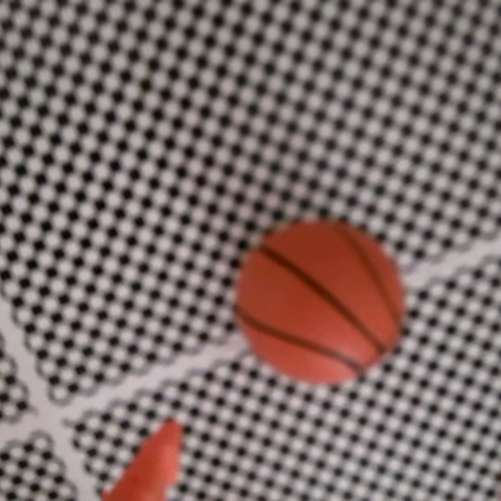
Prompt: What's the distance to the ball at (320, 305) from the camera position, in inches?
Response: 4.6

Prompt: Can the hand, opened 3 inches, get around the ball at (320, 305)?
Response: yes

